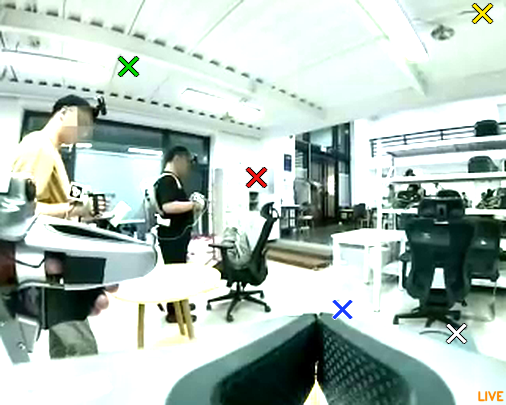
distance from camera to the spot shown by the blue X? 2.20 m
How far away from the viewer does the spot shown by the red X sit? 5.19 m
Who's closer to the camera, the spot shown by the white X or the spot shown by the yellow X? the spot shown by the white X
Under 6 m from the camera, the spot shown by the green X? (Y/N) Y
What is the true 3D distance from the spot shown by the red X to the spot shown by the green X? 3.13 m
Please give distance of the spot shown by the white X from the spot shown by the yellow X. 2.28 m
